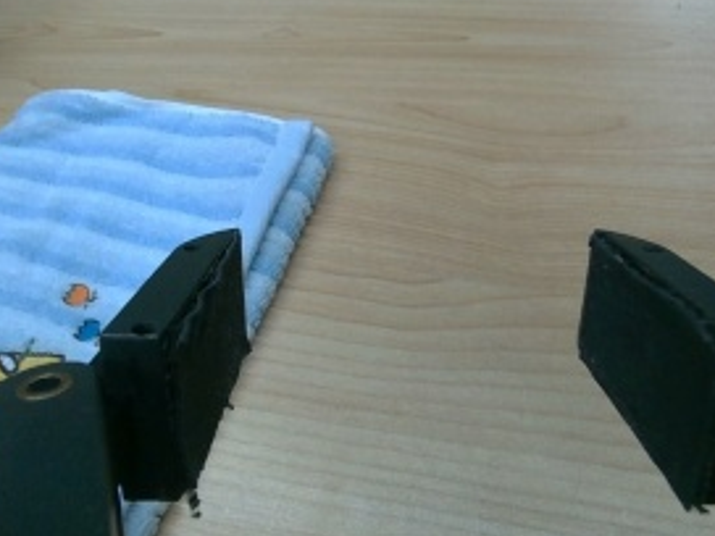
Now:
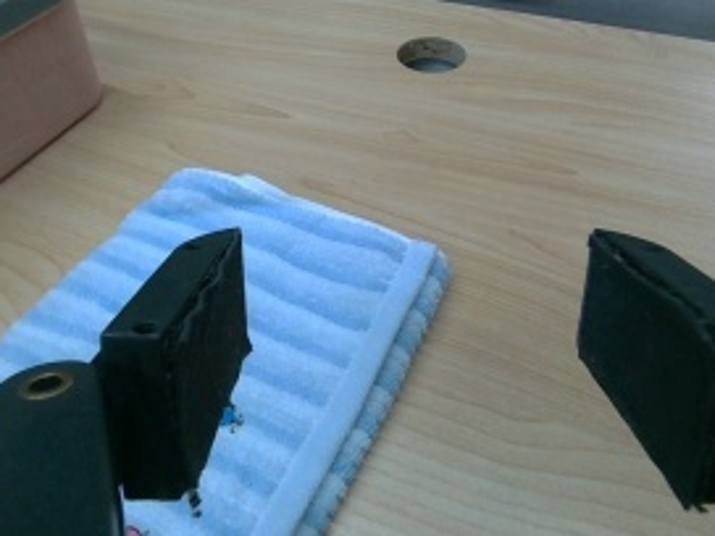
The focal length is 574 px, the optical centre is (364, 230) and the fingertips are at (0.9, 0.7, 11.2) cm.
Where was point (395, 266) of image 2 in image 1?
[267, 148]
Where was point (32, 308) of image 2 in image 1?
out of view
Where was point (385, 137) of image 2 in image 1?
[264, 37]
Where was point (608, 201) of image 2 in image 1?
[506, 59]
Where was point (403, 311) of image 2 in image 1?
[278, 191]
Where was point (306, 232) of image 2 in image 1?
[172, 134]
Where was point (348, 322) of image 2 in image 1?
[222, 214]
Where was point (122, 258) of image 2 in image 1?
out of view
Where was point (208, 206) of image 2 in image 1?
[65, 126]
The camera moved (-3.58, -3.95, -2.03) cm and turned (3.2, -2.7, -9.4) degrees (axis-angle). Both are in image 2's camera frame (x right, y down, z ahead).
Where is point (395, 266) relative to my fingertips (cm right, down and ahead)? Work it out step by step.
In image 1: (267, 148)
Lens distortion: small
With the camera's turn undone = (267, 148) rotated by (-3.2, 2.7, 9.4) degrees = (307, 168)
Shift in y = 168 - 266 = -98 px
Pixels from centre = 168 - 230 = -62 px
Depth = (focal length * move down - pixels from centre * move ahead) / shift = (574 * (-3.95) - (-62) * (-2.03)) / (-98) = (-2267.3 - 125.86) / (-98) = -2393.16 / (-98) = 24.4 cm
Right of the camera = (x - centre x) * depth / focal length = (395 - 364) * 24.4 / 574 = 1.3 cm
Down from the camera = (y - centre y) * depth / focal length = (266 - 230) * 24.4 / 574 = 1.5 cm
From the fingertips = (right, down, depth) - fingertips = (1.3, 1.5, 24.4) - (0.9, 0.7, 11.2) = (0.4, 0.8, 13.2) cm
Between the fingers? no
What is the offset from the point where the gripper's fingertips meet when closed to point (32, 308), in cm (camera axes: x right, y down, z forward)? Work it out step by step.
In image 1: out of view, so can't triangulate
Estimated depth ~ 23.9 cm
Right of the camera = (x - centre x) * depth / focal length = (32 - 364) * 23.9 / 574 = -13.8 cm
Down from the camera = (y - centre y) * depth / focal length = (308 - 230) * 23.9 / 574 = 3.2 cm
From the fingertips = (right, down, depth) - fingertips = (-13.8, 3.2, 23.9) - (0.9, 0.7, 11.2) = (-14.7, 2.5, 12.7) cm
Between the fingers? no
